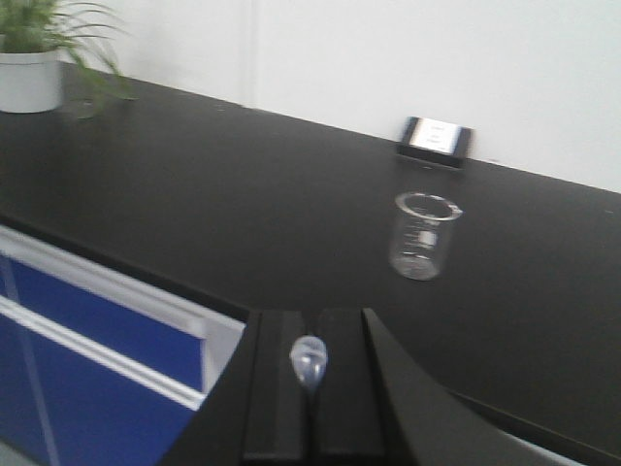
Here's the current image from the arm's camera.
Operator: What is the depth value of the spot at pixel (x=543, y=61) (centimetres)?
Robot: 98cm
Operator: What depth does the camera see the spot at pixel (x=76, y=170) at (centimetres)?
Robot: 82cm
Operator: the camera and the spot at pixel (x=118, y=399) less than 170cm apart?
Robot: Yes
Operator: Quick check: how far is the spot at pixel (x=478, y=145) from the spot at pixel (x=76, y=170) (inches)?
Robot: 33in
